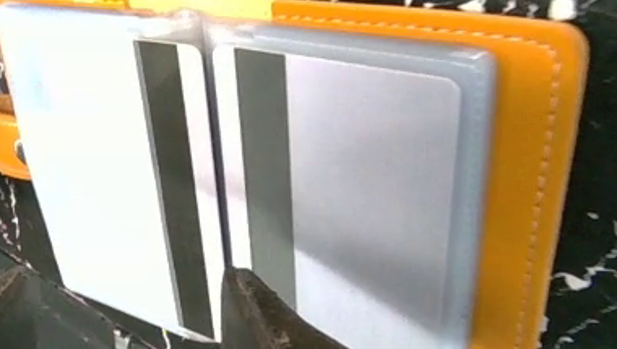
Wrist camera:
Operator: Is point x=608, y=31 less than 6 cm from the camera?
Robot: No.
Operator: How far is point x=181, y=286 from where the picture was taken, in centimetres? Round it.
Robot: It's roughly 19 cm from the lens.
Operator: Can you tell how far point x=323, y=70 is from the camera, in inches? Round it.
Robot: 6 in.
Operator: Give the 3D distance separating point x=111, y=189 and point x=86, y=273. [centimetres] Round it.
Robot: Approximately 4 cm.
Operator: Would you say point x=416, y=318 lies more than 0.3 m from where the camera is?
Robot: No.
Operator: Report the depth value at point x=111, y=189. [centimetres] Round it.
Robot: It's 19 cm away.
